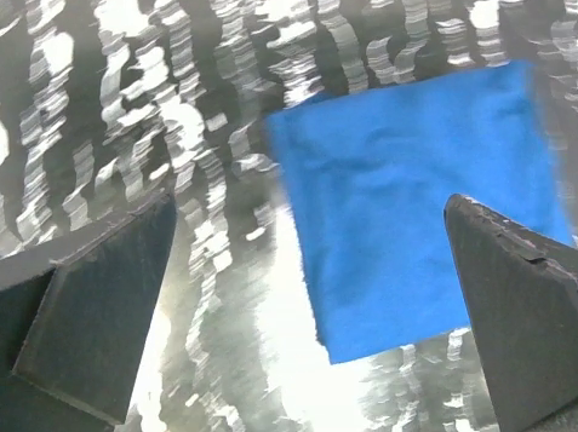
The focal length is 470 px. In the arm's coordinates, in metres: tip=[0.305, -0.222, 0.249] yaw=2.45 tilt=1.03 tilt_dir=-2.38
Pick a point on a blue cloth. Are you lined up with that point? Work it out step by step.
Blue cloth: at (372, 161)
Where the gripper would land if lowered straight down: (255, 216)
Error right in the image ≈ 0.088 m
Error up in the image ≈ 0.044 m
Image right, in the arm's axes = (cos(yaw), sin(yaw)) = (cos(2.45), sin(2.45)) = (-0.770, 0.638)
Image up, in the arm's axes = (-sin(yaw), cos(yaw)) = (-0.638, -0.770)
Move = error right * image right + error up * image up = 0.088 * (-0.770, 0.638) + 0.044 * (-0.638, -0.770) = (-0.096, 0.022) m
Goal = tip + move = (0.305, -0.222) + (-0.096, 0.022) = (0.209, -0.200) m
Length of the move = sqrt((-0.096)^2 + 0.022^2) = 0.098 m
Lined up (within 0.02 m)? 0.098 >= 0.02, so no
